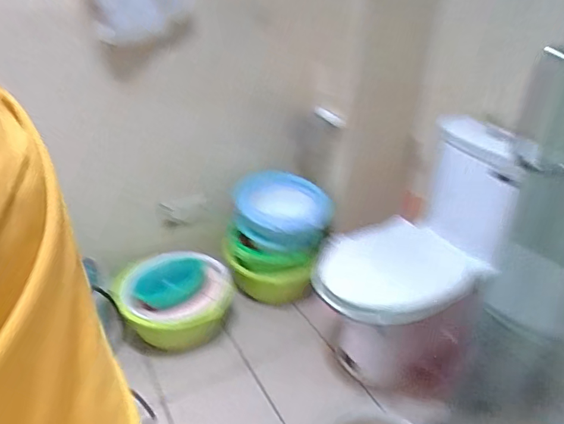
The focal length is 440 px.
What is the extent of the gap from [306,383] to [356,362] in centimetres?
18.3

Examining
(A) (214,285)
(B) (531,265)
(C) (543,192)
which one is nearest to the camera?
(C) (543,192)

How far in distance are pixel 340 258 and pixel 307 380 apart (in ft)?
1.641

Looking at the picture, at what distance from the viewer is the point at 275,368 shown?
61.08 inches

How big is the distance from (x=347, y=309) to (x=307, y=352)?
1.620ft

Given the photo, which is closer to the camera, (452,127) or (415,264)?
(452,127)

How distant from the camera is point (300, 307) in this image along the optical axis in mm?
1782

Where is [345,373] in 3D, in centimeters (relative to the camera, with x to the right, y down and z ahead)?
(22.7, 57.9, 157.4)

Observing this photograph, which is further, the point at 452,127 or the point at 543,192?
the point at 452,127

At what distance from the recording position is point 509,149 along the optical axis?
1.376 metres

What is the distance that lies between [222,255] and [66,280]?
64.77 inches

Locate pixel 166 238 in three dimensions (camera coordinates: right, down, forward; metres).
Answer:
(-0.484, 0.111, 1.845)

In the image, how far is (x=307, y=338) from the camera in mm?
1736

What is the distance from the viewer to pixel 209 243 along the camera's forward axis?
180.4 centimetres

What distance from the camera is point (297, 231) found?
159.6 centimetres

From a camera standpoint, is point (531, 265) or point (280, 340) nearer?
point (531, 265)

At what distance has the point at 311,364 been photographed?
5.225ft

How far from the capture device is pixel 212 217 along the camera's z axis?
1.797 metres

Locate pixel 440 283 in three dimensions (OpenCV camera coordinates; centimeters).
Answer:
(60.4, 27.1, 167.1)

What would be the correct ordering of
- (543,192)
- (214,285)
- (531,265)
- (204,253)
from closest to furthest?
(543,192), (531,265), (214,285), (204,253)

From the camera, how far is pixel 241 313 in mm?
1762

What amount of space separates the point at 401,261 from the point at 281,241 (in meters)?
0.475

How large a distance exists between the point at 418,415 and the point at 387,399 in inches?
4.36
